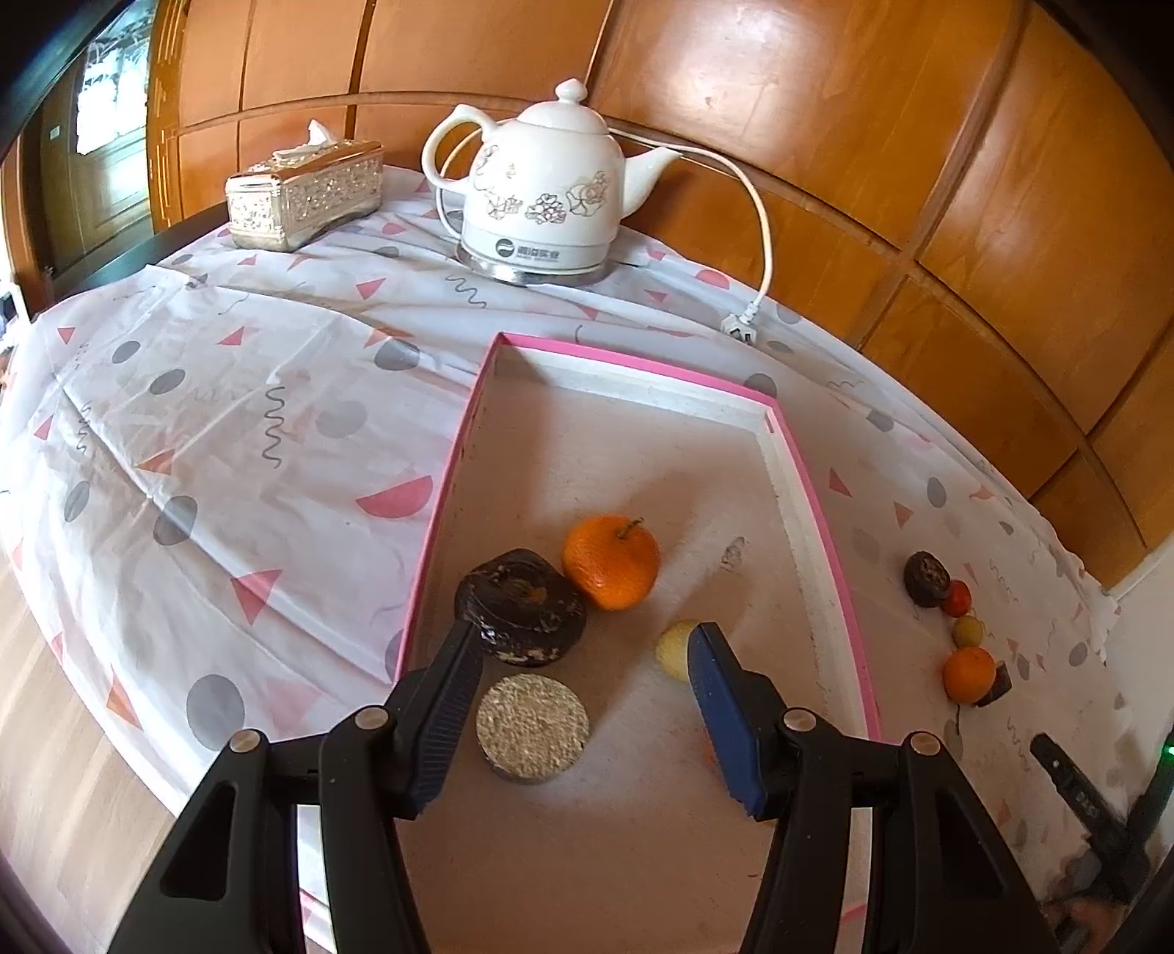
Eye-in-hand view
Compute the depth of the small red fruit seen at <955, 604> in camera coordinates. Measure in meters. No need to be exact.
0.25 m.
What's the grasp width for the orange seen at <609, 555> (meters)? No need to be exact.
0.04 m.
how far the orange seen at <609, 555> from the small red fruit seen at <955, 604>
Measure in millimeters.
289 mm.
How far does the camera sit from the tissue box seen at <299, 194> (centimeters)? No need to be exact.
31 cm.
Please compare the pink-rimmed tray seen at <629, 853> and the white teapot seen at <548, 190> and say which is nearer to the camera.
The pink-rimmed tray.
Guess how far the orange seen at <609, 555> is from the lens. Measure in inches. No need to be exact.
7 in.
